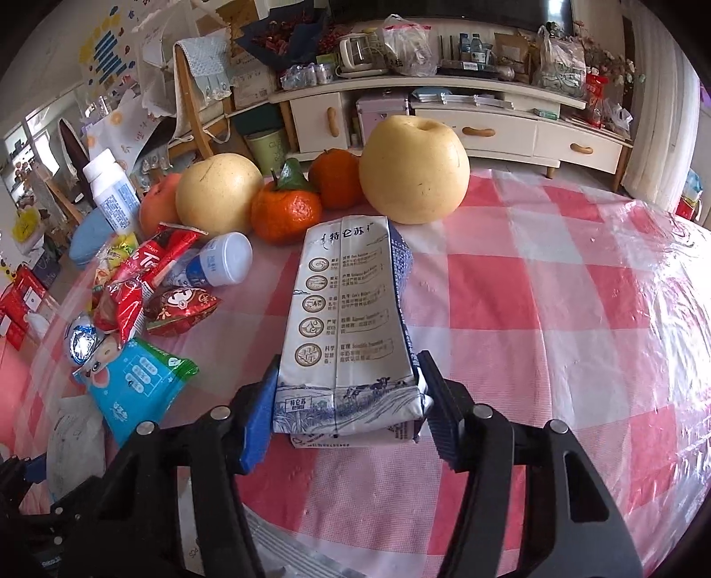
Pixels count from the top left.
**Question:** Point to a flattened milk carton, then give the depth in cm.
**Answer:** (351, 320), 11.7 cm

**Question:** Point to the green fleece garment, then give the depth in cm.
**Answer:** Can't see any green fleece garment

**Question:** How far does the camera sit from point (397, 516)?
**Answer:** 8.2 cm

